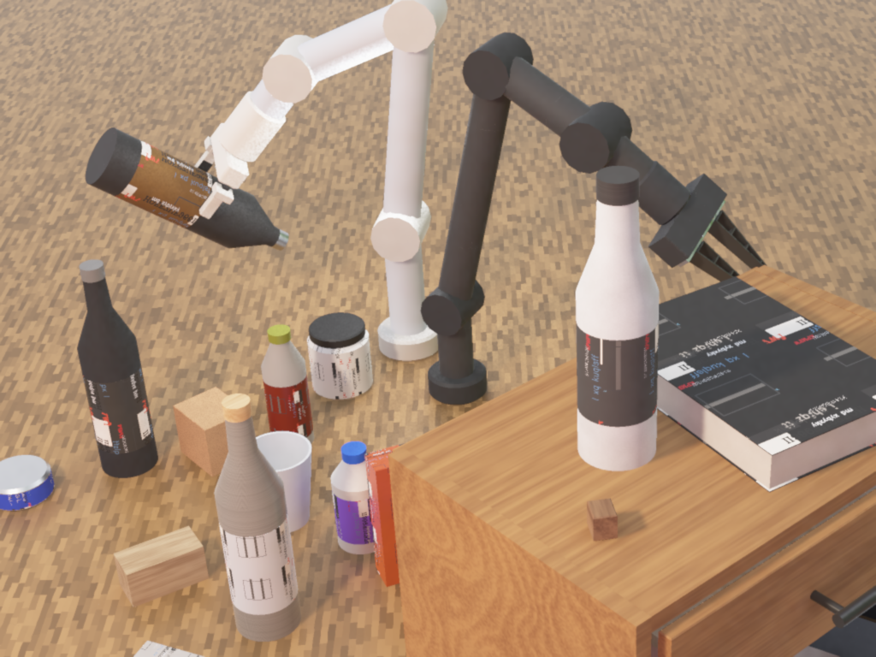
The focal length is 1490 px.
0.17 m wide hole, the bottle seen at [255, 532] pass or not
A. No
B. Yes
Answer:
B. Yes
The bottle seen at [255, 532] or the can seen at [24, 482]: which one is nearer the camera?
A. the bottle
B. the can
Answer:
A. the bottle
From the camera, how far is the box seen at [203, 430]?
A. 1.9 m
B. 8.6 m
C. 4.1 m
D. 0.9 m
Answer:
A. 1.9 m
